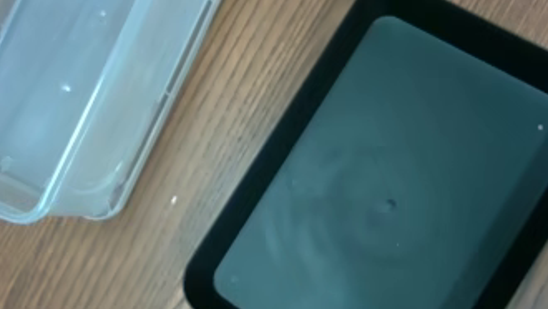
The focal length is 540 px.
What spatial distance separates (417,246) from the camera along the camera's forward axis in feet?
1.244

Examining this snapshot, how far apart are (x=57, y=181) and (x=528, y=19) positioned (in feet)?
1.131

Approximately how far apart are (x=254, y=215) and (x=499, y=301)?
0.588 ft

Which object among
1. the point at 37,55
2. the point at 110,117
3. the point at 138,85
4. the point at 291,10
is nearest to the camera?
the point at 110,117

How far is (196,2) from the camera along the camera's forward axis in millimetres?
427

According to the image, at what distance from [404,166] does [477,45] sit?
99mm

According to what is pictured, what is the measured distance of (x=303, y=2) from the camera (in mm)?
431

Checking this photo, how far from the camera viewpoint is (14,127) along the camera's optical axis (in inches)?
17.90

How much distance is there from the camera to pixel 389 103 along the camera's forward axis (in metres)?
0.401

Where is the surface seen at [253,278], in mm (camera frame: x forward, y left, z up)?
(397, 16, -92)

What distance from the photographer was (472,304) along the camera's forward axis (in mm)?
366

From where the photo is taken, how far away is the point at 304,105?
1.345 feet

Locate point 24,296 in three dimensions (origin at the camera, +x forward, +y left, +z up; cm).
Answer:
(42.9, 20.4, -11.6)

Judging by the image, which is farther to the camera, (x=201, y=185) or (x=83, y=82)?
(x=83, y=82)

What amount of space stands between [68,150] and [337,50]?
8.10 inches

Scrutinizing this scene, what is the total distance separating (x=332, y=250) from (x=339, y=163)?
0.063m

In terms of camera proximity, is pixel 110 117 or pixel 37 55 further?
pixel 37 55

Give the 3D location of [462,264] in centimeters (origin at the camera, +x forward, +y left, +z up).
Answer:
(37.2, -13.0, -7.7)

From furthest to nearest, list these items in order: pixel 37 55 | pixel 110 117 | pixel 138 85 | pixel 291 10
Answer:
1. pixel 37 55
2. pixel 291 10
3. pixel 138 85
4. pixel 110 117

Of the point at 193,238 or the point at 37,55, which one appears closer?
the point at 193,238

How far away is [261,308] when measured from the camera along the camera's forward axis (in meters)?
0.392

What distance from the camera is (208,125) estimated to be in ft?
1.400

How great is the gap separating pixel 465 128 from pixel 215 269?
0.688 ft
